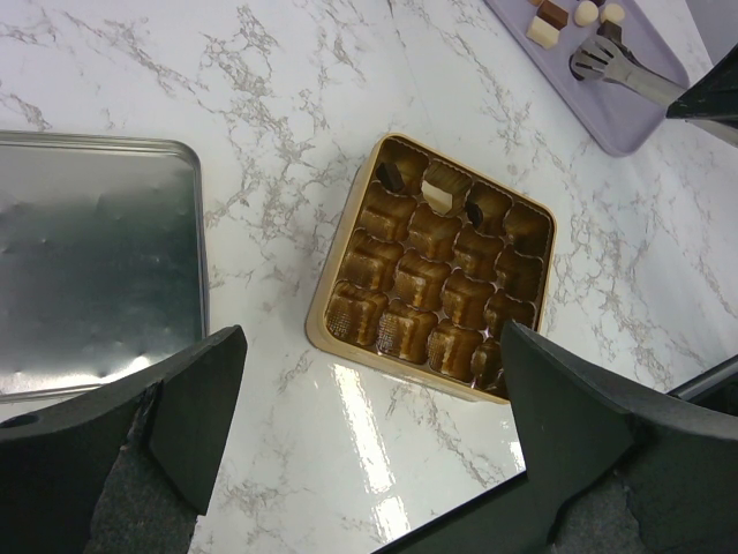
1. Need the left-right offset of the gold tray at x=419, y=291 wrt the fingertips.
Right 3.9 cm
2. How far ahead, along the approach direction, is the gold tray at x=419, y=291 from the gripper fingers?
Around 15.7 cm
